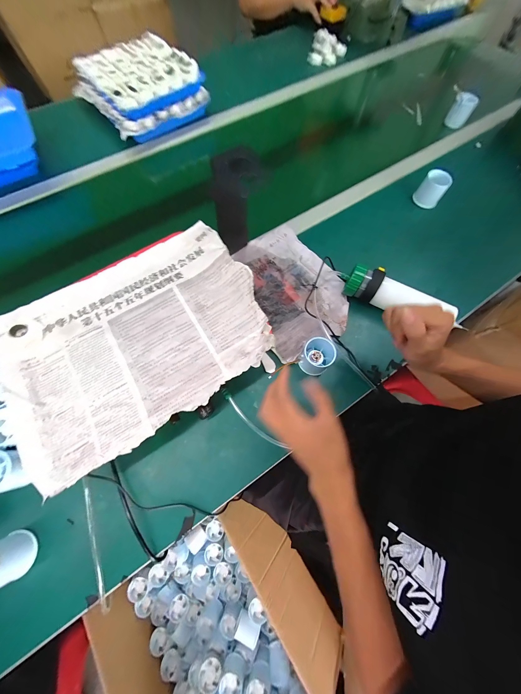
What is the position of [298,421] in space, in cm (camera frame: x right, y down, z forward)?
(4.7, 9.3, 28.7)

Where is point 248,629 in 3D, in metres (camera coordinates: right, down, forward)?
(-0.029, 0.671, 0.550)

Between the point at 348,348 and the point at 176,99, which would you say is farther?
the point at 176,99

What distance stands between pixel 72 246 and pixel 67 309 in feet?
0.76

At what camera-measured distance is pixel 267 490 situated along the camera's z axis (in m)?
0.51

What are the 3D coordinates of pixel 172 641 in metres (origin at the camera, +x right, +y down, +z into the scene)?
(-0.246, 0.824, 0.649)

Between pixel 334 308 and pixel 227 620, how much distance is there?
0.84 m

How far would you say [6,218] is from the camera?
0.61 metres

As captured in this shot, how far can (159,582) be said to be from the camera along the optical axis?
2.120ft

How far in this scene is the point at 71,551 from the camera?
34.2 centimetres

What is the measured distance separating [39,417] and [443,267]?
2.976ft

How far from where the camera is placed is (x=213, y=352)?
0.33 meters

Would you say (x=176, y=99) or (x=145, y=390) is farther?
(x=176, y=99)

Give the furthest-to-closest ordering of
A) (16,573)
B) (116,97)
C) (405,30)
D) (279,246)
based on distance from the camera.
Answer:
(405,30), (116,97), (279,246), (16,573)

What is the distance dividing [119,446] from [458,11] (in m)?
1.74

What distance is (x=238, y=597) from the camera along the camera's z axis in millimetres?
656

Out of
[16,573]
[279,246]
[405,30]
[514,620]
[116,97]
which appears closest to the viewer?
[514,620]

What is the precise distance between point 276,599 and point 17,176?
119.9cm

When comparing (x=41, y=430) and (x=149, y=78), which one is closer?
(x=41, y=430)

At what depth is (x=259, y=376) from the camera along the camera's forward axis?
16.14 inches

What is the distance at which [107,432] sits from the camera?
291mm

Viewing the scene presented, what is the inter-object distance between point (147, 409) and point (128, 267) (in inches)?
9.16

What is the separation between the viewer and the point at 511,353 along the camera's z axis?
436mm
